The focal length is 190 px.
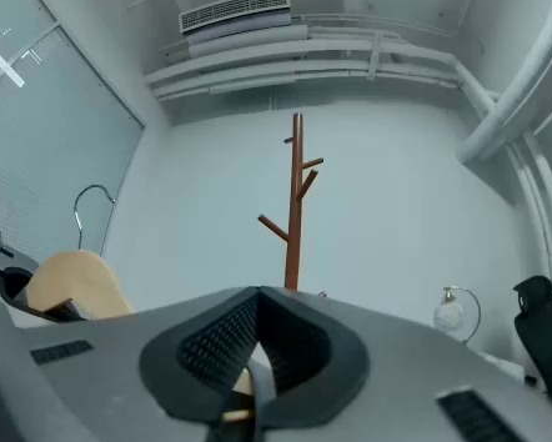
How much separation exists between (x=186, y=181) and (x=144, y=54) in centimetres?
119.6

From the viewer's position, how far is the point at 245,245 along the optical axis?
110.7 centimetres

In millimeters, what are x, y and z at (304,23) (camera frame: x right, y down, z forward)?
(250, -1466, 957)

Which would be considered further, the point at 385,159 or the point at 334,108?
the point at 334,108

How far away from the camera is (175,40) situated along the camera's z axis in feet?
3.956

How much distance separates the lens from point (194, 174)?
128.4 cm

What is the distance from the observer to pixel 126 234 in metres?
1.091

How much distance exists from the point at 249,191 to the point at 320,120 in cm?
78.5

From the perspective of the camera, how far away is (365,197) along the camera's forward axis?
1.112 metres

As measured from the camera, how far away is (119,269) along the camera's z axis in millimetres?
1025

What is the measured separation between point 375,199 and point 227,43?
4.777 feet

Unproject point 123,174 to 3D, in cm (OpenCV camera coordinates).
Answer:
(-106.0, -29.6, 103.9)

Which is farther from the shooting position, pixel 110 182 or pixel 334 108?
pixel 334 108

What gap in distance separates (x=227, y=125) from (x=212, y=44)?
642 mm

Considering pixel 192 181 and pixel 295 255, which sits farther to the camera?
pixel 192 181

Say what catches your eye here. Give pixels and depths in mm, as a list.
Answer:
- coat rack (294, 215): 435 mm

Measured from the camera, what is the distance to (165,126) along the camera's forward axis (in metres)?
1.391

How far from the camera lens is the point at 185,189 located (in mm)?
1257
